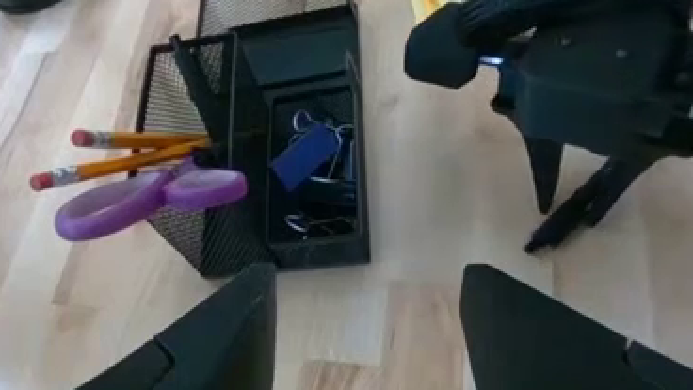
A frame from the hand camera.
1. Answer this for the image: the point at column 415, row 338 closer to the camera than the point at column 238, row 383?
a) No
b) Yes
a
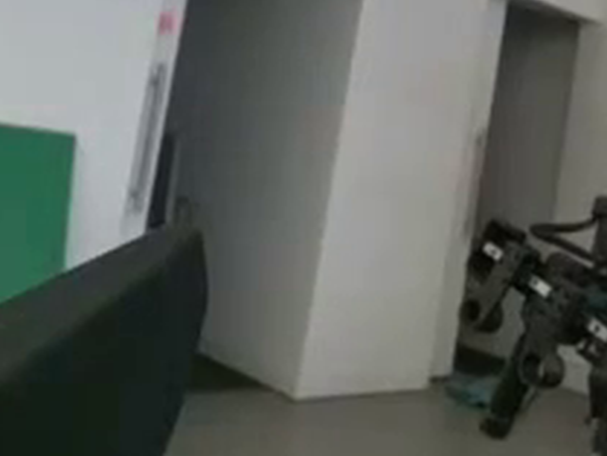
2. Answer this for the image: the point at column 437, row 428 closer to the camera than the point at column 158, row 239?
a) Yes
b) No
b
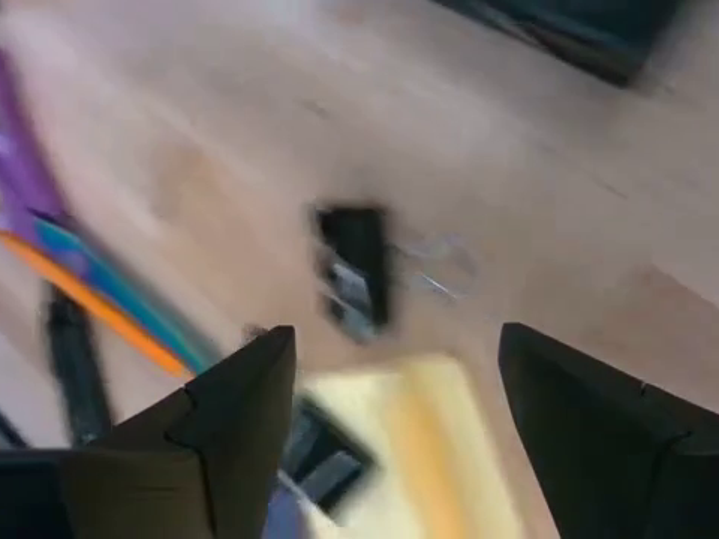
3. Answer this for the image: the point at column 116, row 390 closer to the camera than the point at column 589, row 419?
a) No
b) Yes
a
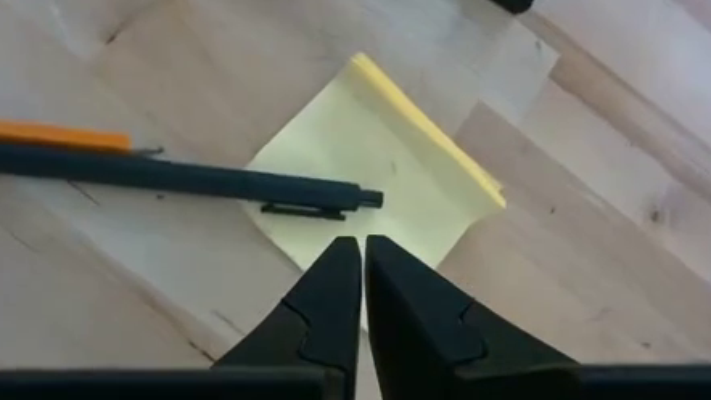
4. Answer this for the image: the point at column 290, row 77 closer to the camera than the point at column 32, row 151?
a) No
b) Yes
a
